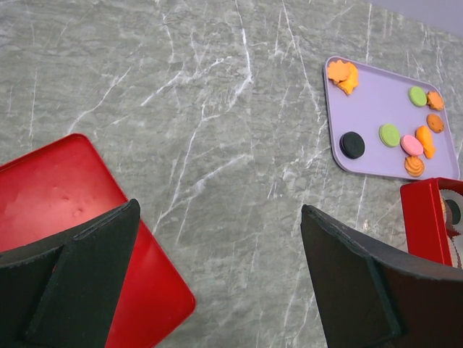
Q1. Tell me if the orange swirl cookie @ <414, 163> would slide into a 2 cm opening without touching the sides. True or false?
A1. False.

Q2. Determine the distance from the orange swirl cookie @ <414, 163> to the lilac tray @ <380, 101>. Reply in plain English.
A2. I get 13.1 cm.

